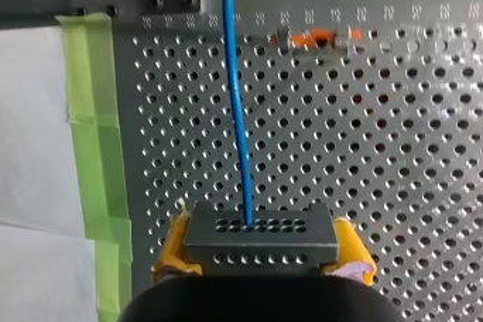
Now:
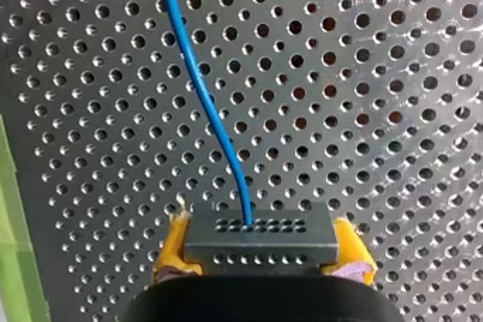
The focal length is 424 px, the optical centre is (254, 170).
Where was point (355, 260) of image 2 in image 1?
on the gripper
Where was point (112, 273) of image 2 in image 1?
out of view
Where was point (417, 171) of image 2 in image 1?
[437, 305]
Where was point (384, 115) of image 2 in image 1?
[414, 261]
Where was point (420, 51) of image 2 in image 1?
[443, 221]
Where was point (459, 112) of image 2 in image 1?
[472, 266]
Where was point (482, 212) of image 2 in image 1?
out of view
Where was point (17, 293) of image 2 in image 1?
out of view
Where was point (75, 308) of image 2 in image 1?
out of view
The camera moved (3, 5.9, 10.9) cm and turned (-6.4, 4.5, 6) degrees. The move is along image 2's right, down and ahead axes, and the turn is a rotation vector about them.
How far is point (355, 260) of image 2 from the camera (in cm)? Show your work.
Same point in image 1: it moves with the camera, so can't triangulate
Depth by eye ≈ 11.1 cm
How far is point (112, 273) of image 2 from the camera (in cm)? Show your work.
Same point in image 1: out of view, so can't triangulate
Depth by eye ≈ 34.5 cm
